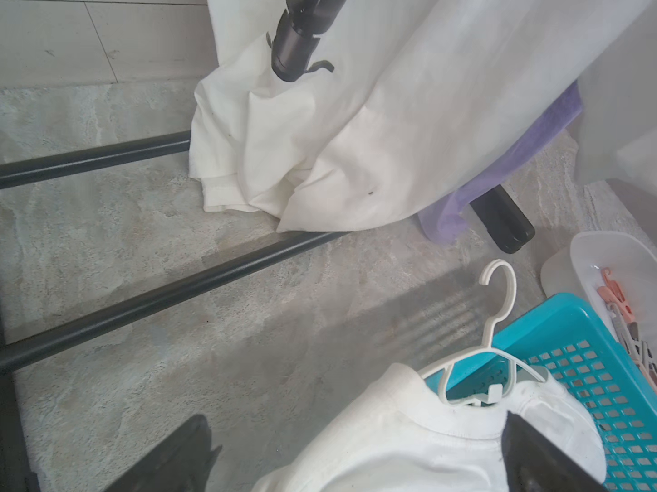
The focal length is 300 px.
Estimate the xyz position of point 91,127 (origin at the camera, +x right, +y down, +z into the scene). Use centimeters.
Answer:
(-25.5, -12.2, 36.2)

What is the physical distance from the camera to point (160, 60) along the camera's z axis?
0.417 metres

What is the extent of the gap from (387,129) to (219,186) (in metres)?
0.194

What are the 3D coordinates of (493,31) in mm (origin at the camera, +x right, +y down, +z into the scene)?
(97, -117, 170)

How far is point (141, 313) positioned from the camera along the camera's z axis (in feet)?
0.866

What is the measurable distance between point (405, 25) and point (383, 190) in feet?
0.384

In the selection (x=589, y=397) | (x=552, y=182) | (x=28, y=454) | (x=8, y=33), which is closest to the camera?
(x=28, y=454)

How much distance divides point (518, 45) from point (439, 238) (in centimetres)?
23.7

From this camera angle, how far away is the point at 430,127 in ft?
0.738

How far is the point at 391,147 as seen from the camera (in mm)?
255

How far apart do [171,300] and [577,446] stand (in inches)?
15.24

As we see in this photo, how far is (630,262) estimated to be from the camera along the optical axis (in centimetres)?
40.1

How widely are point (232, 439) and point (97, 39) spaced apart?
16.89 inches

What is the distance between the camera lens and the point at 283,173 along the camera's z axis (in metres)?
0.336

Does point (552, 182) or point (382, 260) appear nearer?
point (382, 260)

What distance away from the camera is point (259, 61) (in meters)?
0.276

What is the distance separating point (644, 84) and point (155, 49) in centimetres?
48.4

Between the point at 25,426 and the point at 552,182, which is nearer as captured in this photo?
the point at 25,426

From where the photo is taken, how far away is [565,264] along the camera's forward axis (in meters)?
0.358

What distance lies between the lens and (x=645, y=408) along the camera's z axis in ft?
0.788

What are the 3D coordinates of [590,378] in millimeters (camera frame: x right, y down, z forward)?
(261, 123, 274)

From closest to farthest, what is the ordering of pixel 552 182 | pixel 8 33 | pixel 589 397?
pixel 589 397 < pixel 8 33 < pixel 552 182
